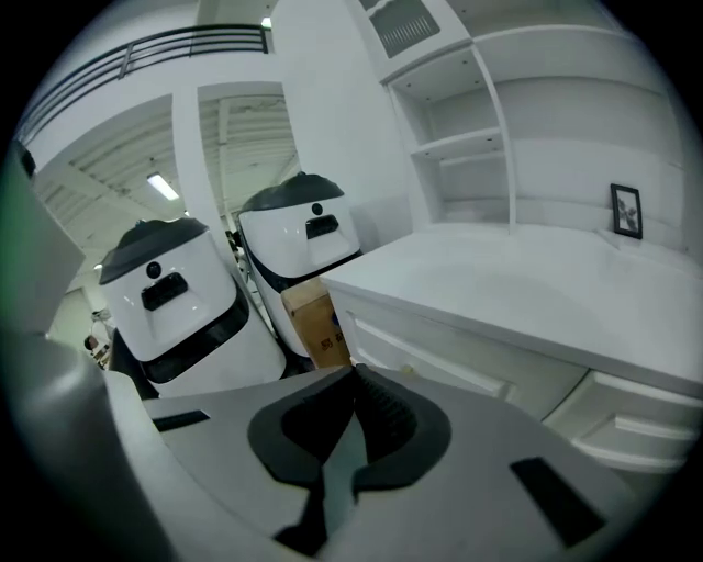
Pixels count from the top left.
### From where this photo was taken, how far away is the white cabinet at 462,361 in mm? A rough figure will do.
It's roughly 173 mm from the lens.

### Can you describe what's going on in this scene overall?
A fisheye view from a gripper looks out over a bright, mostly white indoor space. On the right is a white piece of furniture with shelves, a countertop and drawers, while two white machines with dark tops stand on the left near a cardboard box. A dark railing runs along an upper level in the background.

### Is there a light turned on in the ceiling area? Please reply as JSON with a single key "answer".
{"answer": "yes"}

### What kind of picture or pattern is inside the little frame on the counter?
It shows a dark, leafy plant-like design on a pale background.

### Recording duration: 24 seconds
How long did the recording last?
The recording lasted 24 seconds.

